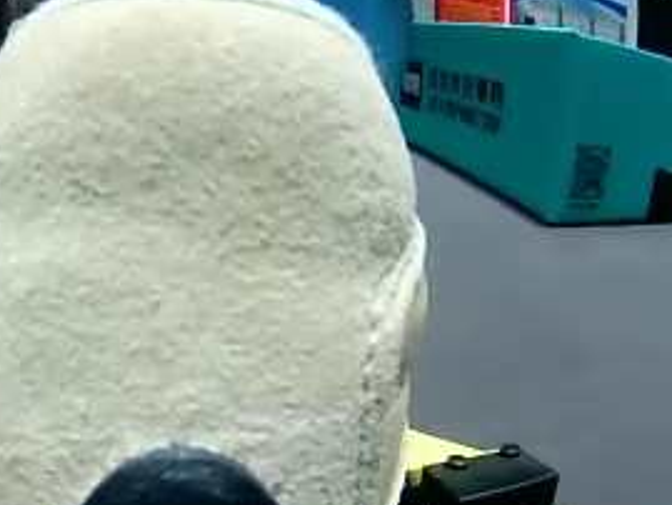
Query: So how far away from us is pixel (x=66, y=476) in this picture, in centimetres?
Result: 5.0 cm from the camera.
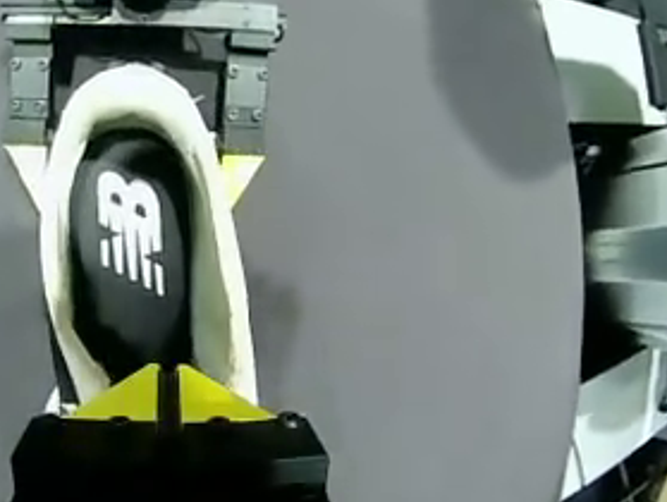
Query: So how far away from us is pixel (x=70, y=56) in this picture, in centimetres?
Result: 24.2 cm from the camera.
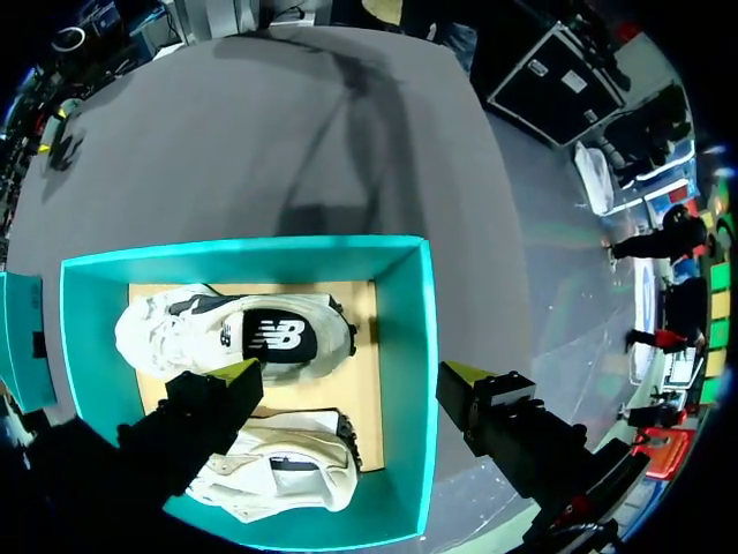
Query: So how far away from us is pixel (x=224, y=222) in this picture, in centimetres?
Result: 27.7 cm from the camera.
